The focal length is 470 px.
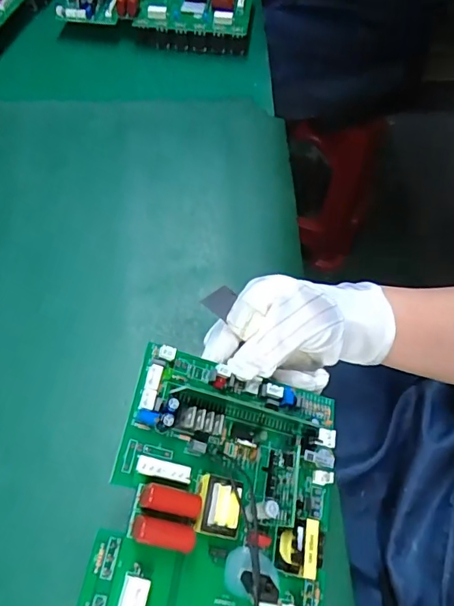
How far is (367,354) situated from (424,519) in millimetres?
155

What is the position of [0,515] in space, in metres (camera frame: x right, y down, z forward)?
(-0.141, 0.132, 0.304)

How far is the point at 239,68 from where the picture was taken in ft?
1.757

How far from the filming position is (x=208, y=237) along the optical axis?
41.4 cm

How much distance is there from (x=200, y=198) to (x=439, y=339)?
9.32 inches

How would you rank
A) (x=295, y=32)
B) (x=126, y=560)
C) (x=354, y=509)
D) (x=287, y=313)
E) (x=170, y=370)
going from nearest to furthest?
(x=126, y=560)
(x=170, y=370)
(x=287, y=313)
(x=354, y=509)
(x=295, y=32)

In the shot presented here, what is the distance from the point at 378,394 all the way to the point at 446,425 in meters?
0.060

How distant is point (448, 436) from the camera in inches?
15.57

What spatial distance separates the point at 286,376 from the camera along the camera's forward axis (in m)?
0.305

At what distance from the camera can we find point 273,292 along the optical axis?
31.4cm

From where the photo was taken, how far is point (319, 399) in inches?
11.92

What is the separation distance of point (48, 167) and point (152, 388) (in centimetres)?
28.8

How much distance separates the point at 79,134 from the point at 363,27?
597 mm

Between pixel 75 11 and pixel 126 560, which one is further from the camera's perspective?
pixel 75 11

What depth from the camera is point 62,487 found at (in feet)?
1.041

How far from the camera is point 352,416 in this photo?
0.427m

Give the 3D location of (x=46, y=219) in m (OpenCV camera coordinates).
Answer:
(-0.160, -0.074, 0.415)

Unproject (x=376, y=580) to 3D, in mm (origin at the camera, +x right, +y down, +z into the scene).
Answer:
(122, 225, 402)

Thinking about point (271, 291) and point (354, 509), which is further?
point (354, 509)

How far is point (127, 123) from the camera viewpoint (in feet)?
1.558

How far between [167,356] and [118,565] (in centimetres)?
10.2

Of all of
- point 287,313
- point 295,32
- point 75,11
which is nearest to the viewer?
point 287,313

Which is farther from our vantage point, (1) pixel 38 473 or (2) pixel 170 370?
(1) pixel 38 473
